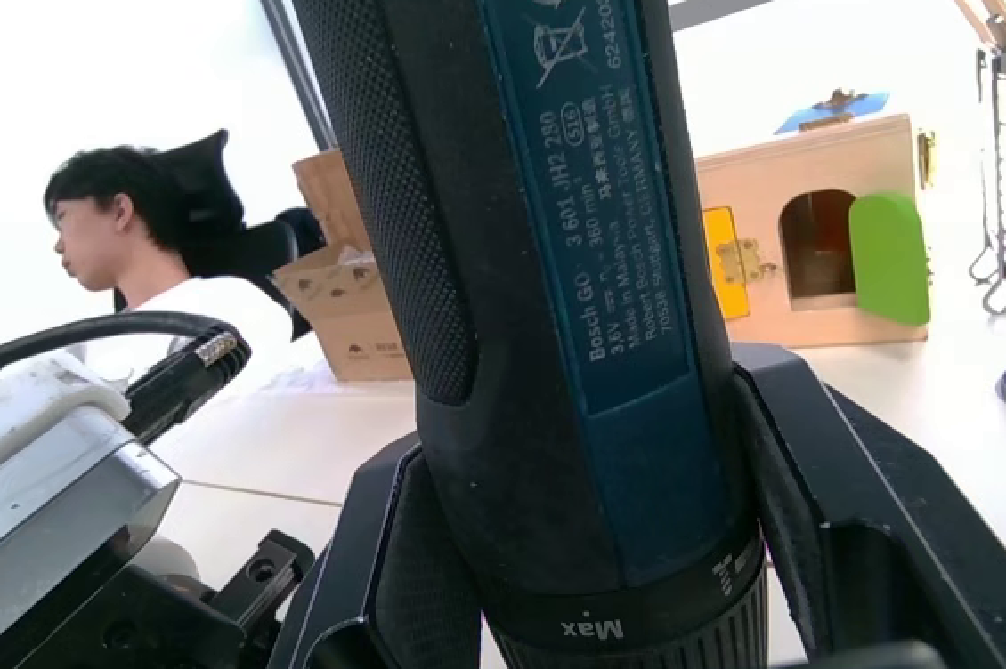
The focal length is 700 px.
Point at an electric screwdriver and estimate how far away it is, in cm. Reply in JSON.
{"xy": [501, 98], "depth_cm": 5.9}
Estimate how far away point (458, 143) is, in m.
0.061
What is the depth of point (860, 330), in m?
0.425
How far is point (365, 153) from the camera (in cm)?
6.6
